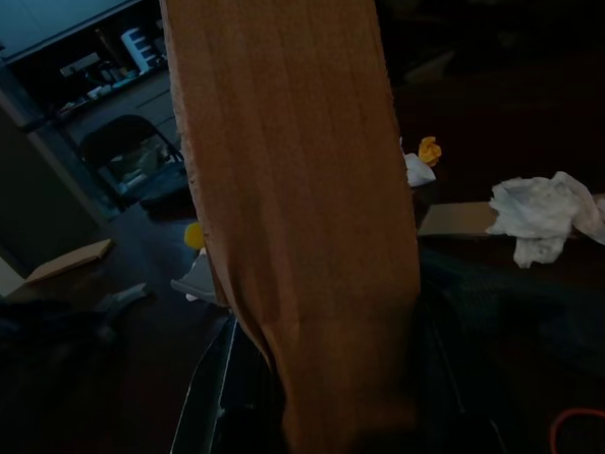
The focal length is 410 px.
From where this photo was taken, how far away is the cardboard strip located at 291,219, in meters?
0.074 m.
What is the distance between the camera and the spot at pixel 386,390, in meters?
0.080 m.
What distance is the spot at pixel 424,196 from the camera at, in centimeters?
35.0 cm.
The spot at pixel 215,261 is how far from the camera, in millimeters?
73 mm.
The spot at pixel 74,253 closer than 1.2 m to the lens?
Yep.
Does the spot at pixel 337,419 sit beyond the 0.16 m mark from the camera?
Nope.
